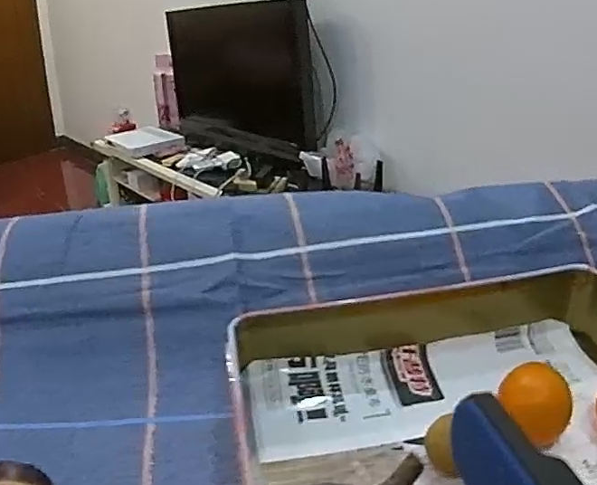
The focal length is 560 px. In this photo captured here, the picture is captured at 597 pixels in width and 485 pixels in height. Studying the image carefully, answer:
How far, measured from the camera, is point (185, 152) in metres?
1.97

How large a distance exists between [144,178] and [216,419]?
6.280ft

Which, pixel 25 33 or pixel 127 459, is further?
pixel 25 33

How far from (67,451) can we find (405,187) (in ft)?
4.55

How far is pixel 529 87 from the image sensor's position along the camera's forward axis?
45.03 inches

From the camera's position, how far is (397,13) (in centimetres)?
137.1

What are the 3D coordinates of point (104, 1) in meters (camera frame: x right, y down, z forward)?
(-1.082, -1.400, 2.840)

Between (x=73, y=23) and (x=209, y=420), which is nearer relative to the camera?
(x=209, y=420)

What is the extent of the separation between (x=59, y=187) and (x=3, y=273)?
3302 mm

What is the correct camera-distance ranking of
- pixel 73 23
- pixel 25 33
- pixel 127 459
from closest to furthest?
1. pixel 127 459
2. pixel 73 23
3. pixel 25 33

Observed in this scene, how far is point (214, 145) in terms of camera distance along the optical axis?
194.3 cm

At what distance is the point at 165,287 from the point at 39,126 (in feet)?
14.19

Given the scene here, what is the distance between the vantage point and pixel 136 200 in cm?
222.0

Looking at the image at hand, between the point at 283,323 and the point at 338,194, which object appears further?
the point at 338,194

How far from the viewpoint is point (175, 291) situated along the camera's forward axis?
29.2 cm

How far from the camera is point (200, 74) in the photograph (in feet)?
6.32

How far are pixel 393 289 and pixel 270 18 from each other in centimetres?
142.3

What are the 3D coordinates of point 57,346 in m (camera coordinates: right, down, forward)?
(-0.129, 0.057, 0.276)

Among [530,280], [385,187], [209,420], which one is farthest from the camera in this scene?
[385,187]

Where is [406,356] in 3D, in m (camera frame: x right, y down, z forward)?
(0.056, 0.057, 0.276)

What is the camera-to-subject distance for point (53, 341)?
0.908ft

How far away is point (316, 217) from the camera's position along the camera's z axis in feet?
1.06

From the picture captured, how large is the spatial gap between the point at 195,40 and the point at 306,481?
1.89 meters
